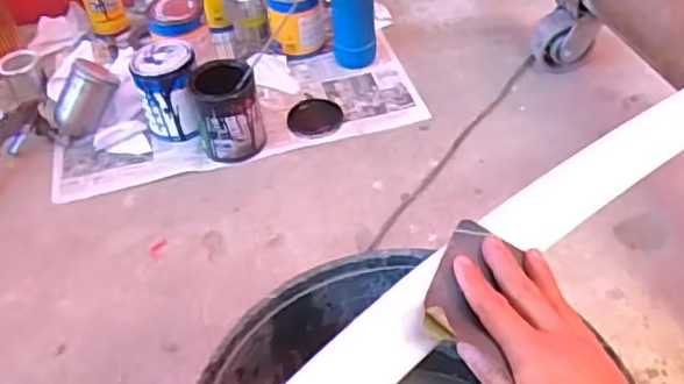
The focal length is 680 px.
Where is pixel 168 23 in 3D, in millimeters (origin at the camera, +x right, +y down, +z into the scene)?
(-291, -281, 1145)

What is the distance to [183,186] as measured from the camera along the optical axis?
1.079 m

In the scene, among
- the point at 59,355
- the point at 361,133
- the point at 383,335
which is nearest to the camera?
the point at 383,335

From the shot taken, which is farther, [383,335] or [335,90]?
[335,90]

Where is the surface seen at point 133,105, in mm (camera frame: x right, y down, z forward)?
(-372, -154, 1218)

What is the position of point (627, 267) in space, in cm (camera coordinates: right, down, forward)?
(38.0, 10.0, 90.9)

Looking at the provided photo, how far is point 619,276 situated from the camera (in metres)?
0.899

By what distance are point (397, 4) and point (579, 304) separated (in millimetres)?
770

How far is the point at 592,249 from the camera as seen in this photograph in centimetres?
92.7

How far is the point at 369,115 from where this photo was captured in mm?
1156

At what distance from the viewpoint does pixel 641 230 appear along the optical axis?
37.21 inches

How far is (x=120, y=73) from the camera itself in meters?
1.218

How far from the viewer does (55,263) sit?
99.0cm

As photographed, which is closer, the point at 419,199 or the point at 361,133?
the point at 419,199

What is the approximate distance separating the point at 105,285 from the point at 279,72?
0.500m

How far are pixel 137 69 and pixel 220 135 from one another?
16.8 centimetres

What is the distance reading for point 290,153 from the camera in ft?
3.654

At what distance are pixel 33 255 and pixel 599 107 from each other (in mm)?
911

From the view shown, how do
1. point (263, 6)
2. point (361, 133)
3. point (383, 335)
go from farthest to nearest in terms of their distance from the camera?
point (263, 6)
point (361, 133)
point (383, 335)

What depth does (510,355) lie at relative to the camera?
1.357 ft

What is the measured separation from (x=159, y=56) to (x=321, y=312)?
26.51 inches

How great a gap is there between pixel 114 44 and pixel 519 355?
3.847 ft

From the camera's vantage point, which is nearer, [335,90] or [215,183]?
[215,183]
